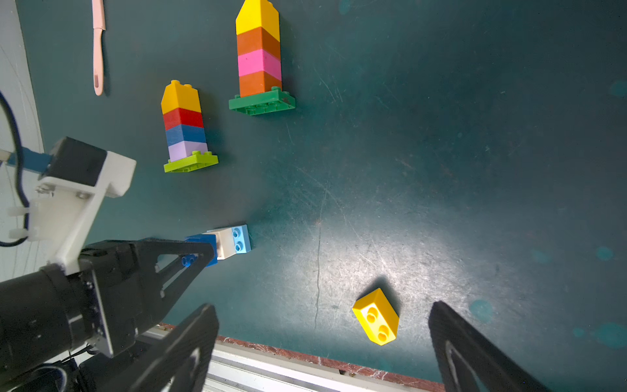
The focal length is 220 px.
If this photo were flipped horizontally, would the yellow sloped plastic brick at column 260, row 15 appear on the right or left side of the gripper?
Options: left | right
right

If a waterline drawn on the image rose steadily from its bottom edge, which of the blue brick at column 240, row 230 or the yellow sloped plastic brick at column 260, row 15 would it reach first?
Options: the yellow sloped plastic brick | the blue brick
the blue brick

